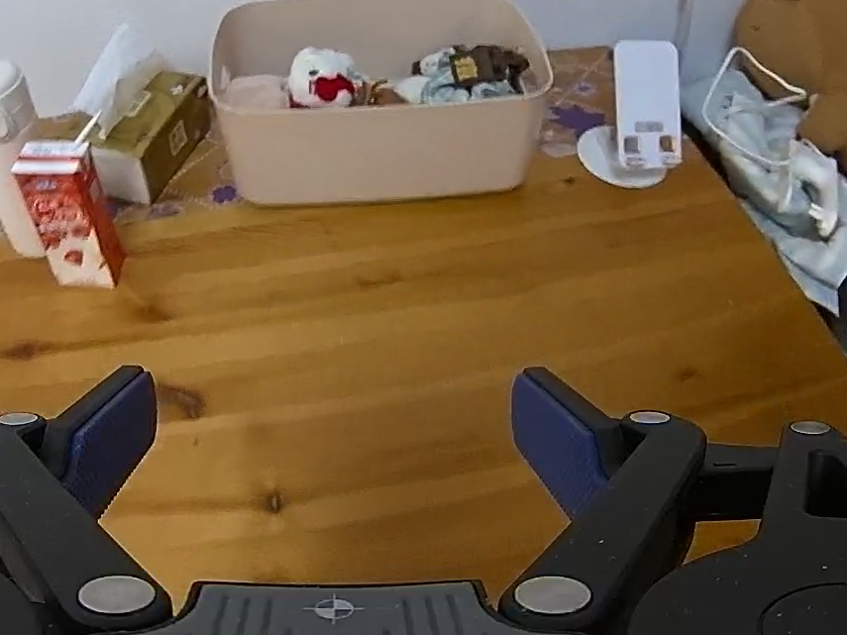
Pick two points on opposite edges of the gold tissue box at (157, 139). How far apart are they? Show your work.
Real size: about 7.5 cm
Opposite edges: (128, 110), (183, 164)
Size in the image = sqrt((183 - 128)^2 + (164 - 110)^2) = 77 px
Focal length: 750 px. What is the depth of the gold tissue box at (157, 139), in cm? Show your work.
Distance from the camera = focal length * real size / size in the image = 750 * 7.5 / 77 = 73.1 cm
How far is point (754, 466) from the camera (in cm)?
8.5
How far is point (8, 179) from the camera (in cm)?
56.4
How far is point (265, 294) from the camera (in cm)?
59.8
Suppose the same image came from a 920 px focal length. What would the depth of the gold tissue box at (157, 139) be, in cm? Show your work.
Distance from the camera = focal length * real size / size in the image = 920 * 7.5 / 77 = 89.6 cm
